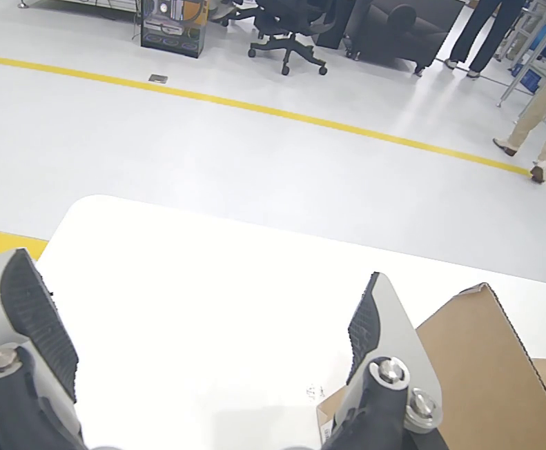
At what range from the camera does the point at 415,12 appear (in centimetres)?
307.2

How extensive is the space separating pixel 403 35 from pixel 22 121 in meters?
3.131

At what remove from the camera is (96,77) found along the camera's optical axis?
2.020 meters

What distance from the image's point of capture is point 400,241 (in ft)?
5.499

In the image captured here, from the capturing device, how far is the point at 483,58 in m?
3.881

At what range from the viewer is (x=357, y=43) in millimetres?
3281

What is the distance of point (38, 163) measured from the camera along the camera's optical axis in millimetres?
1371

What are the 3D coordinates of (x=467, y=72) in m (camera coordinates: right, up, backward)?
(2.020, 1.593, -3.941)

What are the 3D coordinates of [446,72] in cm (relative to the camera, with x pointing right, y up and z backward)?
(174.2, 154.6, -381.1)

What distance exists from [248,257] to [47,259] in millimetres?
309

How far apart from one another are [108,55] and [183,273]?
242.9 centimetres

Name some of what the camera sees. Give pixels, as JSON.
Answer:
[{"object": "box", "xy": [507, 429]}]

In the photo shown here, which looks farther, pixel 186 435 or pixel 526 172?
pixel 526 172

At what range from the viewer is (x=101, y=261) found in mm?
452

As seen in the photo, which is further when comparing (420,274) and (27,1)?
(27,1)

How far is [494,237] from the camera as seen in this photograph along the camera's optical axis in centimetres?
191.5

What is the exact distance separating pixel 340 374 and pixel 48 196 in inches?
53.40

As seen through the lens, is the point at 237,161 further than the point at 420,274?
Yes
